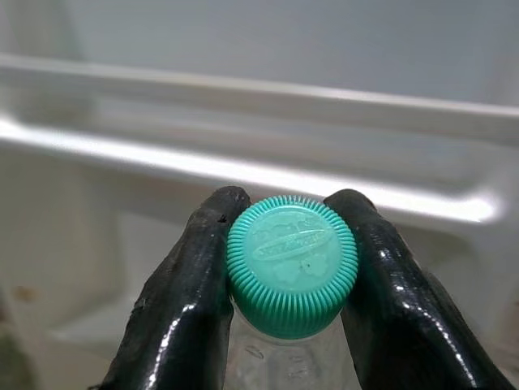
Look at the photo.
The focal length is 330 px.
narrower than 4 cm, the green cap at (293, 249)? yes
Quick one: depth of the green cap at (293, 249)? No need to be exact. 7 cm
